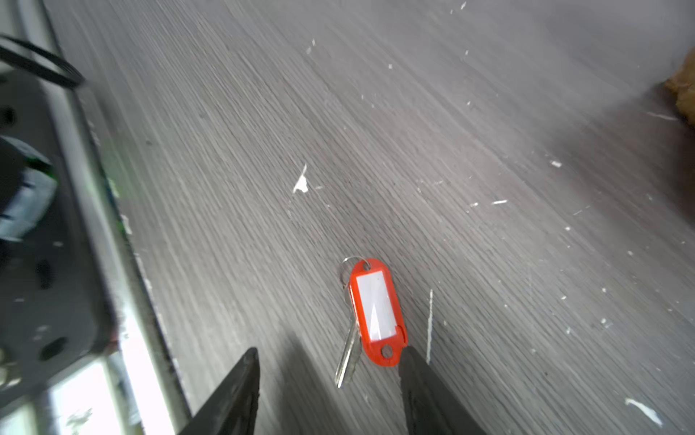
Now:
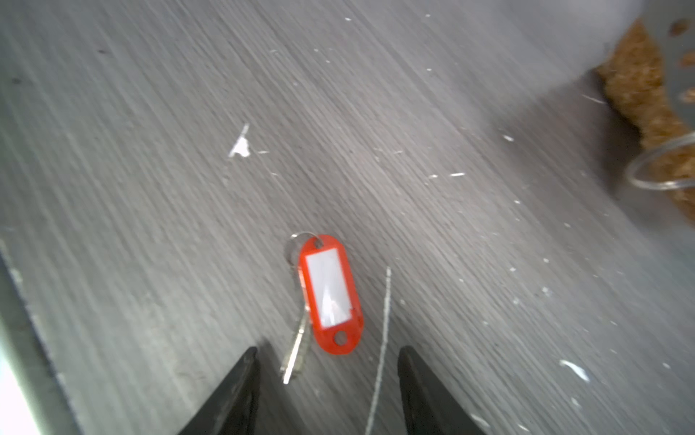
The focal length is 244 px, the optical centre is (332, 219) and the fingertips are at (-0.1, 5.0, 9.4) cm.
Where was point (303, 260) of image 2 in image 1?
[353, 280]
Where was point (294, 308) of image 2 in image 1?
[346, 322]
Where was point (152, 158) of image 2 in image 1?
[235, 195]
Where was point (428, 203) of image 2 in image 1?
[470, 230]
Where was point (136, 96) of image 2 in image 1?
[224, 148]
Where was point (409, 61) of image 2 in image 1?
[448, 97]
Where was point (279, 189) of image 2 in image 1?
[333, 218]
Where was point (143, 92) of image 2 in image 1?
[229, 144]
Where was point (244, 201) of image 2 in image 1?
[304, 229]
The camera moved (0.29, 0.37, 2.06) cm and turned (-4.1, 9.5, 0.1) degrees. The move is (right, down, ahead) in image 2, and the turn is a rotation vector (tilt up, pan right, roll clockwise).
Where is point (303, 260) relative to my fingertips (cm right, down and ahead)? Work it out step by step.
Match in image 1: (353, 280)
Lens distortion: small
Corrected for the turn = (353, 280) rotated by (4.1, -9.5, -0.1) degrees = (313, 262)
Disparity in x = 313 - 303 = 10 px
Pixels from centre = 313 - 332 = -19 px
Depth = (focal length * move right - pixels from centre * move ahead) / disparity = (244 * 0.29 - (-19) * 2.06) / 10 = (70.76 - (-39.14)) / 10 = 109.9 / 10 = 11.0 cm
Right of the camera = (x - centre x) * depth / focal length = (303 - 332) * 11.0 / 244 = -1.3 cm
Down from the camera = (y - centre y) * depth / focal length = (260 - 219) * 11.0 / 244 = 1.8 cm
From the fingertips = (right, down, depth) - fingertips = (-1.3, 1.8, 11.0) - (-0.1, 5.0, 9.4) = (-1.2, -3.2, 1.6) cm
Between the fingers? no
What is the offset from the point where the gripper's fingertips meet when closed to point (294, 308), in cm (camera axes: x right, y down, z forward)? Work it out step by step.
Match in image 1: (346, 322)
Lens distortion: small
Corrected for the turn = (346, 322) rotated by (4.1, -9.5, -0.1) degrees = (306, 302)
Disparity in x = 306 - 294 = 12 px
Pixels from centre = 306 - 332 = -26 px
Depth = (focal length * move right - pixels from centre * move ahead) / disparity = (244 * 0.29 - (-26) * 2.06) / 12 = (70.76 - (-53.56)) / 12 = 124.32 / 12 = 10.4 cm
Right of the camera ~ -1.6 cm
Down from the camera ~ 3.5 cm
From the fingertips = (right, down, depth) - fingertips = (-1.6, 3.5, 10.4) - (-0.1, 5.0, 9.4) = (-1.5, -1.5, 1.0) cm
Between the fingers? maybe
